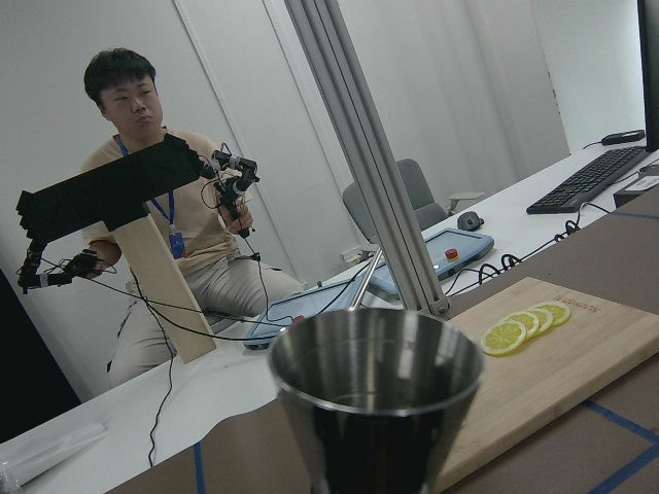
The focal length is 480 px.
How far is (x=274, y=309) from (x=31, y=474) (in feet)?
2.100

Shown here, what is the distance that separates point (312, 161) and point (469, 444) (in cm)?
232.4

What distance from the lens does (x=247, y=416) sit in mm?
694

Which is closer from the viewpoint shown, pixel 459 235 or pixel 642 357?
pixel 642 357

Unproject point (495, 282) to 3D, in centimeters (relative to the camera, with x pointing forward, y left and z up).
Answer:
(78.2, -27.1, -5.4)

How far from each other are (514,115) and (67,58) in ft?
7.328

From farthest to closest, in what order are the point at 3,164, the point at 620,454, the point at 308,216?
1. the point at 308,216
2. the point at 3,164
3. the point at 620,454

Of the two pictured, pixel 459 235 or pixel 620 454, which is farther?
pixel 459 235

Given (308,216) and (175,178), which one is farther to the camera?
(308,216)

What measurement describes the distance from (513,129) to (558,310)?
223.3cm

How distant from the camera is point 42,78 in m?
2.187

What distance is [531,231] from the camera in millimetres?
1191

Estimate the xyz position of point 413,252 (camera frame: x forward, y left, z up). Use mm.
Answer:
(717, -125, -5)

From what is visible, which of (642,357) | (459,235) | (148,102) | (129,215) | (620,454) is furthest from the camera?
(148,102)

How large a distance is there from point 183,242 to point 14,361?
1193 mm

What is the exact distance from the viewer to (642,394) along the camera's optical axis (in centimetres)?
45.6

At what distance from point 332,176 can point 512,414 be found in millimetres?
2326

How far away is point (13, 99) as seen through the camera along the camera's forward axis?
215.8 cm

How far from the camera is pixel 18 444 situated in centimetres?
100.9

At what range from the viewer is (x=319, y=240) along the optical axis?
2.755 meters

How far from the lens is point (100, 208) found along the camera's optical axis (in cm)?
115.2

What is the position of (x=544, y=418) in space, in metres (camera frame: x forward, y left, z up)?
(0.463, -0.207, -0.164)

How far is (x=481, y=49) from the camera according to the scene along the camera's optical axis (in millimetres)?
2546
